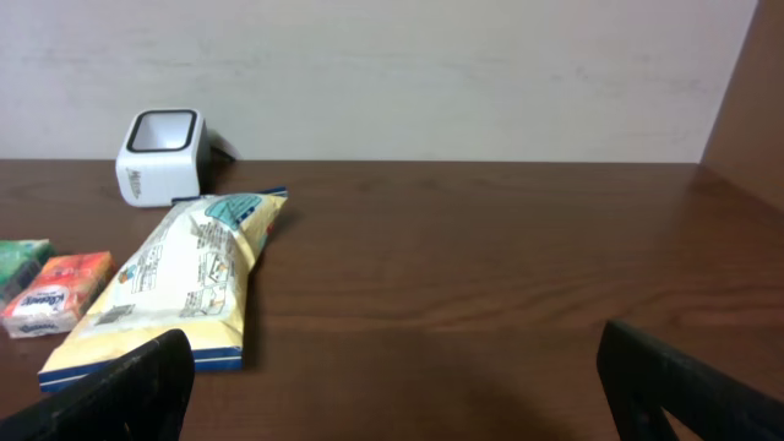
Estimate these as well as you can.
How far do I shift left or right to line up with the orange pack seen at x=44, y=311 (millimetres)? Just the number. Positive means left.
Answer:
+257
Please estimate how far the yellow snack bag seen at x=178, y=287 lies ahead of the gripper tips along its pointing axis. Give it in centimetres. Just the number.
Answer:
18.1
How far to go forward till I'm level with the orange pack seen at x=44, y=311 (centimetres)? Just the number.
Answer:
16.4
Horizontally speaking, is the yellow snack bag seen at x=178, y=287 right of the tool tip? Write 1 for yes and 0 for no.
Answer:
0
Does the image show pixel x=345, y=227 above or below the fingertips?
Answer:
above
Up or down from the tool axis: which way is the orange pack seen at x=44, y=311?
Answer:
down
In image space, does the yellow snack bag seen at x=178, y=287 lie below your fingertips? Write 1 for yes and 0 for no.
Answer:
0
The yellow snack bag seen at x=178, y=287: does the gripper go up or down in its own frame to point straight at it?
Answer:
down
